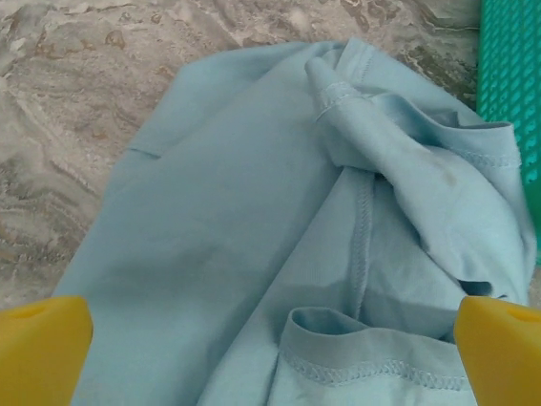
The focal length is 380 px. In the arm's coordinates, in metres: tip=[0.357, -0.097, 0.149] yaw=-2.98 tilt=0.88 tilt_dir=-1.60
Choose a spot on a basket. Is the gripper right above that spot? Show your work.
Basket: at (524, 26)
Spot straight below the gripper: (233, 327)
Offset right in the image ≈ 0.181 m
Offset up in the image ≈ 0.183 m
Image right, in the arm's axes = (cos(yaw), sin(yaw)) = (cos(-2.98), sin(-2.98)) = (-0.987, -0.161)
Image up, in the arm's axes = (-sin(yaw), cos(yaw)) = (0.161, -0.987)
Move = offset right * image right + offset up * image up = 0.181 * (-0.987, -0.161) + 0.183 * (0.161, -0.987) = (-0.149, -0.210) m
Target = tip + move = (0.357, -0.097) + (-0.149, -0.210) = (0.208, -0.307) m
Distance to move = sqrt((-0.149)^2 + (-0.210)^2) = 0.257 m
Lined up (within 0.02 m)? 0.257 >= 0.02, so no
